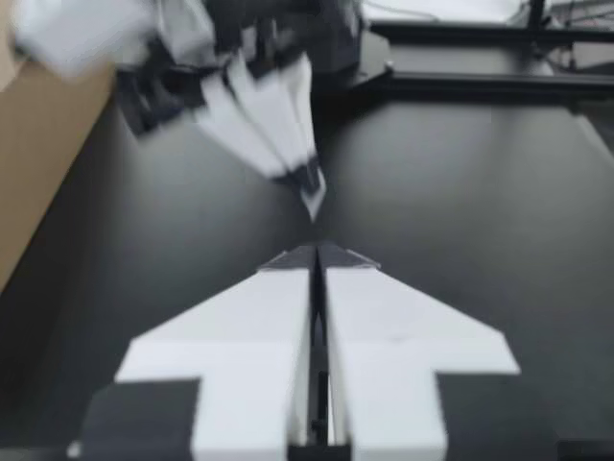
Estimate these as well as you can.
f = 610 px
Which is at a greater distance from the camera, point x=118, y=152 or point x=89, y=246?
Point x=118, y=152
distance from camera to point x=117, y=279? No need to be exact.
18 inches
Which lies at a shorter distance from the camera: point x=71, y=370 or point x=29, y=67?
Point x=71, y=370
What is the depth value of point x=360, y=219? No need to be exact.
21 inches
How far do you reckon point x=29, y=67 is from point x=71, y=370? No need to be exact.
10 inches
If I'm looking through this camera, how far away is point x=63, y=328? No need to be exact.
17 inches
